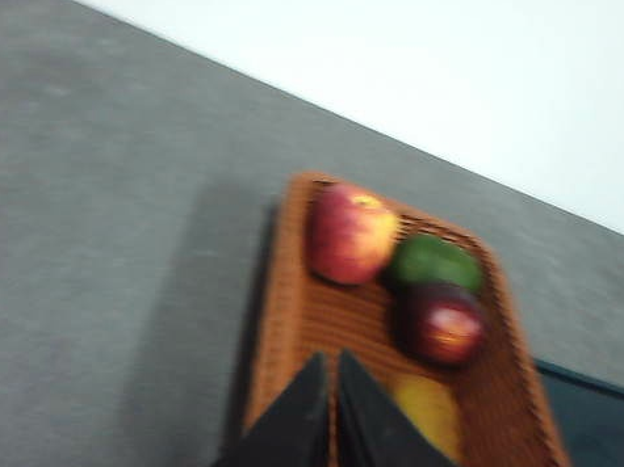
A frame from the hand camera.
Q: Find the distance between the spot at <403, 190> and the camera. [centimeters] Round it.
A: 68
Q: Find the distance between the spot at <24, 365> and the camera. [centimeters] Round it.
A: 32
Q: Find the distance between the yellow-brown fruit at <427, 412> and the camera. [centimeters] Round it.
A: 34
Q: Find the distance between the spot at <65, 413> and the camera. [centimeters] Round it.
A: 31
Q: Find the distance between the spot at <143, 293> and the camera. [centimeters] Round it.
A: 40
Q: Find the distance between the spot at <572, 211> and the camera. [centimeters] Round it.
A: 86
